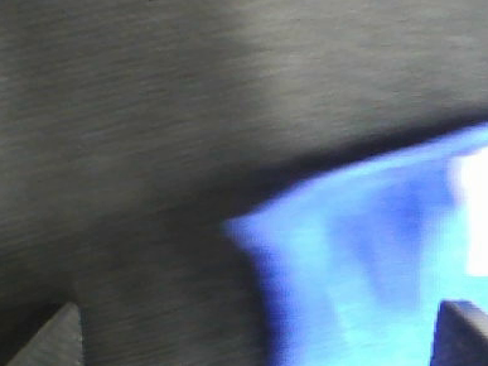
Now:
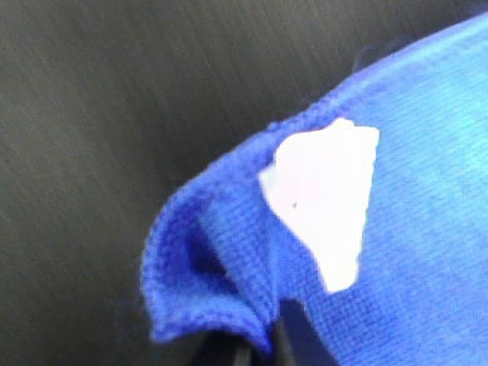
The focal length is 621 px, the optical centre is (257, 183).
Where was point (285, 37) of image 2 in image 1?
out of view
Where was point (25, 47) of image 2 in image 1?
out of view
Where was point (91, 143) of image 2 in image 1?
out of view
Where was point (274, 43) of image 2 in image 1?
out of view
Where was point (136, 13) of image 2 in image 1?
out of view
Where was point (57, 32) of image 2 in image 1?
out of view
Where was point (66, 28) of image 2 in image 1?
out of view
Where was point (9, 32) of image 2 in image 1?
out of view
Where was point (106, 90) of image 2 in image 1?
out of view
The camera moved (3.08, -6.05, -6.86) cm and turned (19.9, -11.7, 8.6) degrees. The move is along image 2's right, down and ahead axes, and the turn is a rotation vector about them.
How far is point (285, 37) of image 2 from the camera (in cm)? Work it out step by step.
Match in image 1: out of view, so can't triangulate
Estimated depth: about 20.6 cm
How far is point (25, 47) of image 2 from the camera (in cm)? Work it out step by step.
Match in image 1: out of view, so can't triangulate
Estimated depth: about 19.7 cm
